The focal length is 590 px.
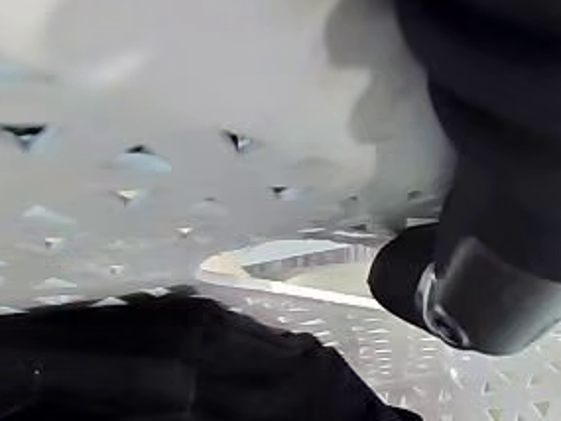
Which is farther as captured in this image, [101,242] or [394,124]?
[101,242]

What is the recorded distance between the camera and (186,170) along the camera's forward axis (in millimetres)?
78

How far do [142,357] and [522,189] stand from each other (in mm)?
99

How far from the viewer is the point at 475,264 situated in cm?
8.5

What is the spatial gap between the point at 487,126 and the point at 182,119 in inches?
1.31

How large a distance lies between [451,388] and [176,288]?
0.17 metres

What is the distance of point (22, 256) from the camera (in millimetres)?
102

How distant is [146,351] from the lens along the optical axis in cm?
13.8

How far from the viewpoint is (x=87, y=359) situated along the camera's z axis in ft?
0.44

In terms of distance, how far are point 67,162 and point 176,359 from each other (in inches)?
3.16

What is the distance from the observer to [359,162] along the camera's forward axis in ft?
0.27

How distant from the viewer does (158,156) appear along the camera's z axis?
0.240 ft

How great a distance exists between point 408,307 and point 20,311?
0.08 metres

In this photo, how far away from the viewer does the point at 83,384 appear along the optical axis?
0.13 m

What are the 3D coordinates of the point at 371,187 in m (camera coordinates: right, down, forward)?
(0.015, -0.003, 0.094)

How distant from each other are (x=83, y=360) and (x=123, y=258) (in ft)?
0.11

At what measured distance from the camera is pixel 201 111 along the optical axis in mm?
63

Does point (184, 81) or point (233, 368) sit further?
point (233, 368)

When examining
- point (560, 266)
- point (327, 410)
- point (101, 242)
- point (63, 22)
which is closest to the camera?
point (63, 22)

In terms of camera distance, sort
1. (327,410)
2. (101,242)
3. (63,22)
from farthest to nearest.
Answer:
(327,410)
(101,242)
(63,22)

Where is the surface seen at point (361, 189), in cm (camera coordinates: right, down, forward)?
(1.3, -0.3, 9.5)

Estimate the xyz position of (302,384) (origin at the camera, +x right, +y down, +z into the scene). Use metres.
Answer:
(0.007, 0.056, 0.191)

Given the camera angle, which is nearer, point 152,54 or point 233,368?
point 152,54
